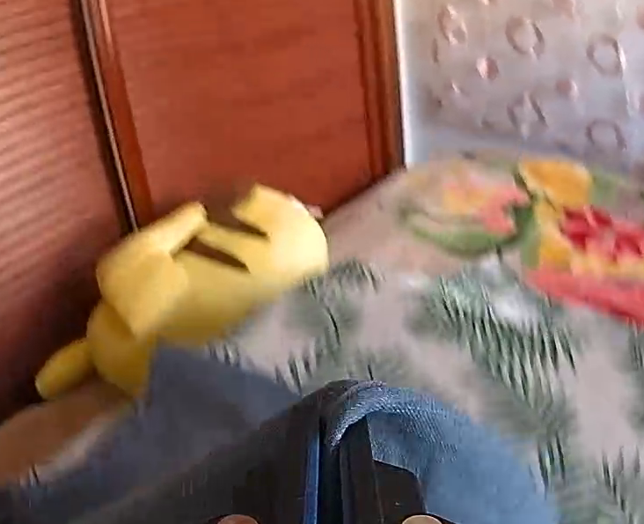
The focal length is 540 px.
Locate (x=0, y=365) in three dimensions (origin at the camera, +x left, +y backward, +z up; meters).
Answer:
(0.462, -0.674, -0.146)

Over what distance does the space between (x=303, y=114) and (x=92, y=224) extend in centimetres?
49.9

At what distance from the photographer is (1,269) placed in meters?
0.650

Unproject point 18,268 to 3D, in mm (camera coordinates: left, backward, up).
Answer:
(421, -673, -8)

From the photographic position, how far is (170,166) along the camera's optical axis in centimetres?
85.0

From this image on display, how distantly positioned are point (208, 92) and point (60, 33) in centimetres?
29.4

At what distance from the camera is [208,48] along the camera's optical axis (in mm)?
839

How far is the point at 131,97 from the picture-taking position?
2.471 ft

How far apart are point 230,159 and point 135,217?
8.40 inches

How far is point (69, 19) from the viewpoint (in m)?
0.632

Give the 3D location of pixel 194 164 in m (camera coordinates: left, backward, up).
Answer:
(0.213, -0.888, 0.164)

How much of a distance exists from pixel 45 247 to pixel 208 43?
419 millimetres

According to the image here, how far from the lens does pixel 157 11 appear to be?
2.421ft

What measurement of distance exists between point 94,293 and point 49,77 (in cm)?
33.5

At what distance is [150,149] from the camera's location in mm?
810

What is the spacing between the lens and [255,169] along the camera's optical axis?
39.72 inches

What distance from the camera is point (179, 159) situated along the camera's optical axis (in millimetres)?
861

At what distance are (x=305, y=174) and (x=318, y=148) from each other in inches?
2.52
